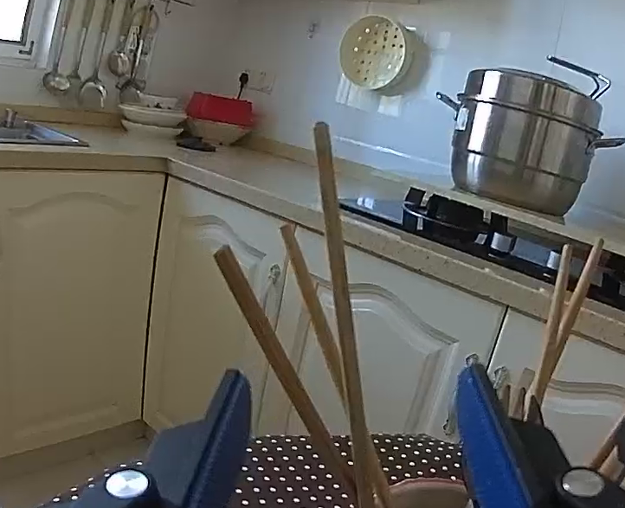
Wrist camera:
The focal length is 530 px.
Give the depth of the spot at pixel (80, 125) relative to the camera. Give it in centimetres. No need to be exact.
148 centimeters.
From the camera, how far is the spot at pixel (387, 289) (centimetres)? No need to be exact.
84 centimeters.
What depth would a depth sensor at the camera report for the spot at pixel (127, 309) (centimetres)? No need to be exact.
121 centimeters.
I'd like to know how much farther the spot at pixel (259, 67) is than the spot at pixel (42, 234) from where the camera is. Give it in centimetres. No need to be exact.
80 centimeters.
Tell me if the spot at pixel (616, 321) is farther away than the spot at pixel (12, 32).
Nope.
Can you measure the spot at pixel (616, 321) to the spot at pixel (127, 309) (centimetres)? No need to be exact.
102 centimeters.
